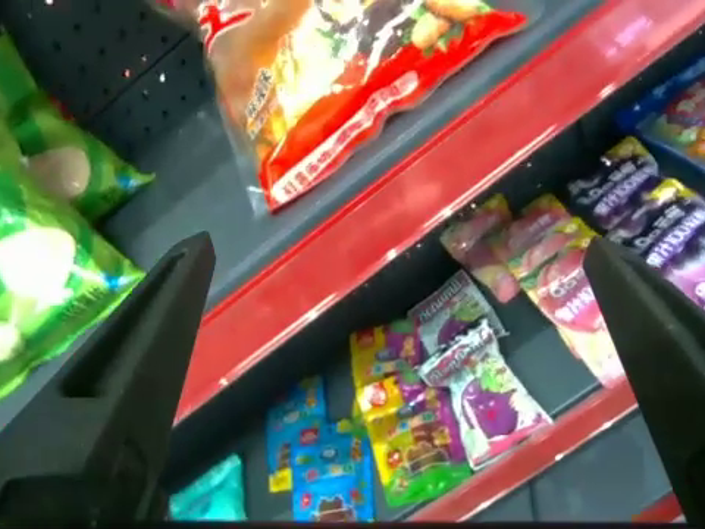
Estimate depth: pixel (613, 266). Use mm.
116 mm
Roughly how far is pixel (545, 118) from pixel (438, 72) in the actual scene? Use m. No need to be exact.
0.06 m
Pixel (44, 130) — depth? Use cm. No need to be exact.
42 cm
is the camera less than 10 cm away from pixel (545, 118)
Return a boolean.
false
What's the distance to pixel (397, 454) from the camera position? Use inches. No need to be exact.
23 in
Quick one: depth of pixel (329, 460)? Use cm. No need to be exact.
63 cm
